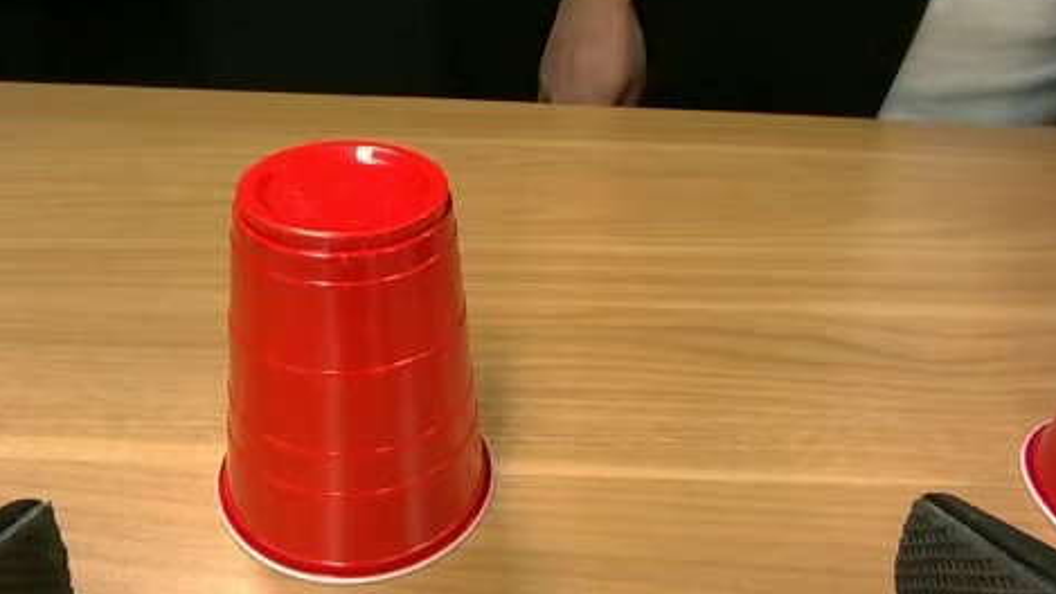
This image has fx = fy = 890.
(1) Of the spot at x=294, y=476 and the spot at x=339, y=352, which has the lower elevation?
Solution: The spot at x=294, y=476
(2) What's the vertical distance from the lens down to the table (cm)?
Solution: About 22.8 cm
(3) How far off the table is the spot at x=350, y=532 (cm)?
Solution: About 1.7 cm
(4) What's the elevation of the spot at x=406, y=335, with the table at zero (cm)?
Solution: About 8.2 cm
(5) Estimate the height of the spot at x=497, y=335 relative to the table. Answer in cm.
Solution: About 0.0 cm
